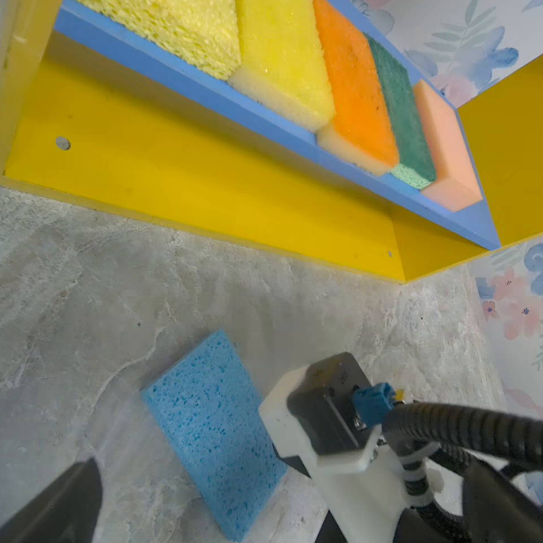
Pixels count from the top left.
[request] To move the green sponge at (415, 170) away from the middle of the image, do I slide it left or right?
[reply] right
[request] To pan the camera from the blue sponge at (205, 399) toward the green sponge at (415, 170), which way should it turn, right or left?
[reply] right
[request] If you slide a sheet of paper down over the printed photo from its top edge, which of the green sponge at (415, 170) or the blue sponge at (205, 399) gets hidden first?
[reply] the green sponge
